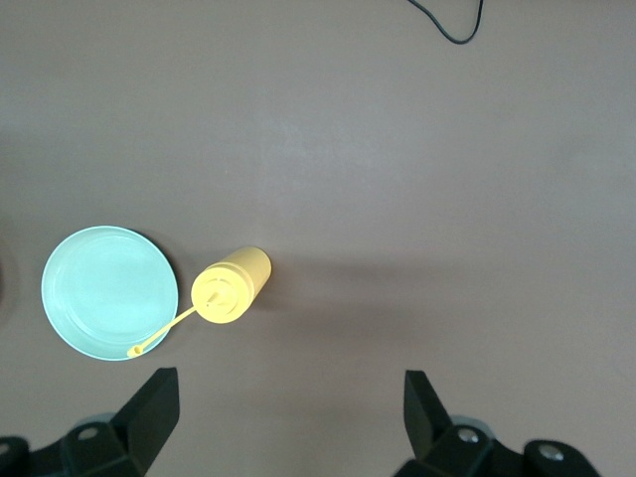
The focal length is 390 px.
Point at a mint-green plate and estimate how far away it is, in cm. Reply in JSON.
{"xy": [109, 282], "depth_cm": 56.7}
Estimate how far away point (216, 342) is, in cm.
58.0
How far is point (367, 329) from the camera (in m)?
0.572
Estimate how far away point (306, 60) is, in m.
0.534
